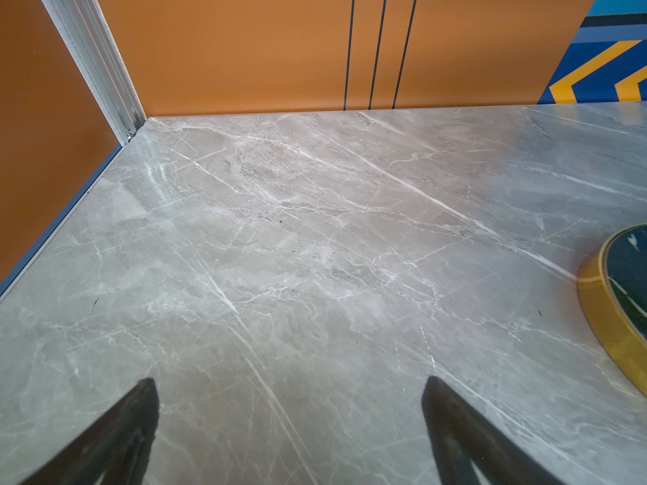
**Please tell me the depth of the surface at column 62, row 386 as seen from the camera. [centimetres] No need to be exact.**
approximately 15 cm

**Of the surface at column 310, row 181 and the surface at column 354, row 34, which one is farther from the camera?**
the surface at column 354, row 34

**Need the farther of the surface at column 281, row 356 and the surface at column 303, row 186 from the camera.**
the surface at column 303, row 186

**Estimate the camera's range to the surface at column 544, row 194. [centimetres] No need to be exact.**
approximately 27 cm

